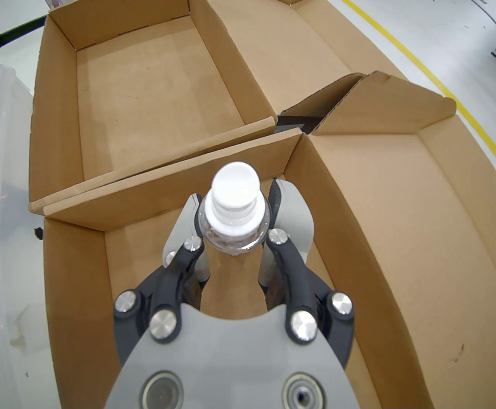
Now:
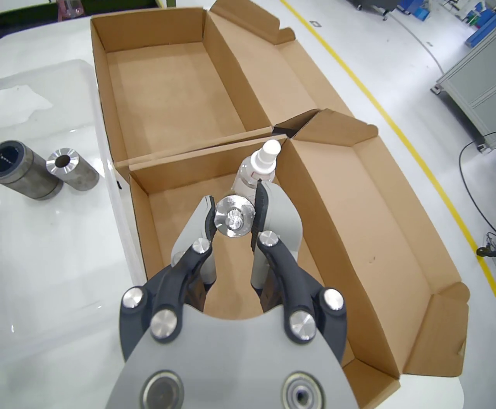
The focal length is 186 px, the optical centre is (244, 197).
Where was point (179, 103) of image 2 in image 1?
[154, 98]
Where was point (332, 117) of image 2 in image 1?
[386, 87]
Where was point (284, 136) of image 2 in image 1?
[298, 131]
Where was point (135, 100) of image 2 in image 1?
[100, 103]
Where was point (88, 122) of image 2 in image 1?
hidden
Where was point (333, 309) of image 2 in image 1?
on the gripper
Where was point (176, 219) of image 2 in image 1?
[139, 269]
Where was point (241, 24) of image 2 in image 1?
out of view
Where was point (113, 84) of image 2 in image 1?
[80, 87]
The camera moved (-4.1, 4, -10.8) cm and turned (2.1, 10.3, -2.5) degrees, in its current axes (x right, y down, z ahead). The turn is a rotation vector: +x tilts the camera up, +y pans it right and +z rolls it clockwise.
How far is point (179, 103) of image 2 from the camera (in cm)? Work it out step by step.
Match in image 1: (154, 98)
Lens distortion: small
With the camera's turn undone = (154, 98) rotated by (-2.1, -10.3, 2.5) degrees = (116, 91)
Disparity in x = 116 - 179 = -63 px
Pixels from centre = 116 - 244 = -128 px
Depth = (focal length × move right - pixels from centre × move ahead) / disparity = (186 × (-4.1) - (-128) × (-10.8)) / (-63) = (-762.6 - 1382.4) / (-63) = -2145 / (-63) = 34.0 cm
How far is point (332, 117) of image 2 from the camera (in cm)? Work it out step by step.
Match in image 1: (386, 87)
Lens distortion: too large to triangulate
Depth ≈ 26.9 cm
